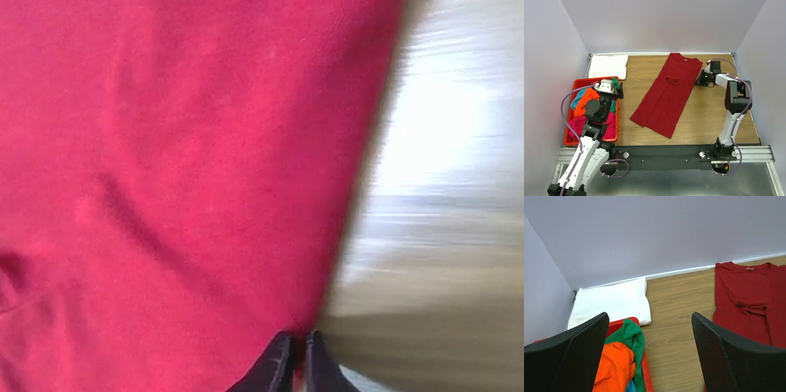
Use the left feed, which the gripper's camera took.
- find the forward offset of the dark red t-shirt seen at (x=123, y=145) from the fingertips along the gripper's axis
Roughly is fine. Reply in plain English.
- 56 millimeters ahead.
- Camera view: the dark red t-shirt seen at (x=123, y=145) left or right of the gripper? Reply in plain English.
- My answer: left.
